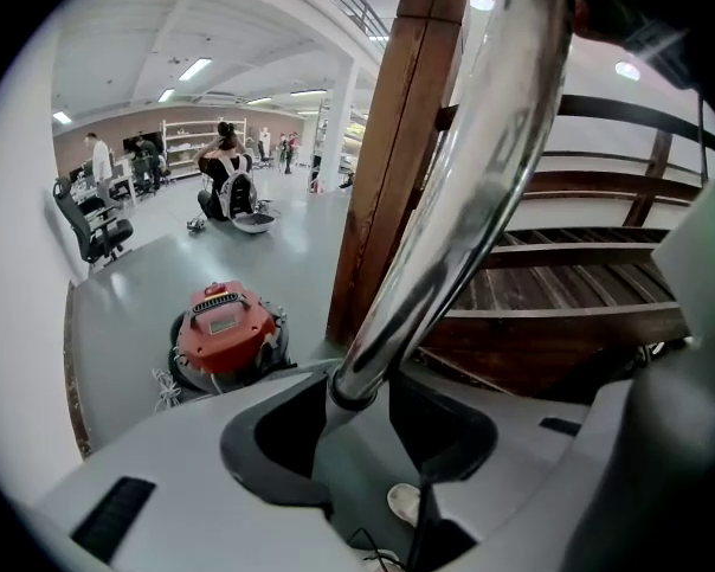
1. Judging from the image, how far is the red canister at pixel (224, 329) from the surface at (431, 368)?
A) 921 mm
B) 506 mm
A)
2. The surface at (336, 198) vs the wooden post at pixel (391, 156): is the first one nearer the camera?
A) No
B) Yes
A)
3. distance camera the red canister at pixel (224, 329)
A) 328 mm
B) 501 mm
A)
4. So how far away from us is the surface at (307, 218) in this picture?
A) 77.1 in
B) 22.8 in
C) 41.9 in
A)
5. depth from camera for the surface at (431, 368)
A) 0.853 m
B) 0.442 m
A)
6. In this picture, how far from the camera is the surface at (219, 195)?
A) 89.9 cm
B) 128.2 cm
B)
